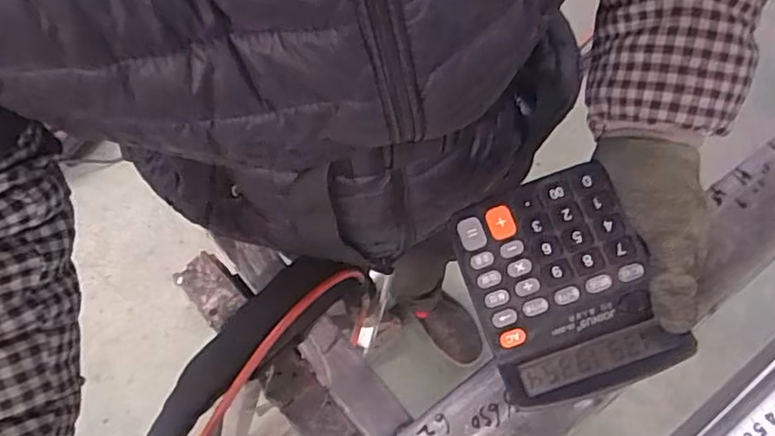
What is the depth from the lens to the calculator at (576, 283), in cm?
40.6
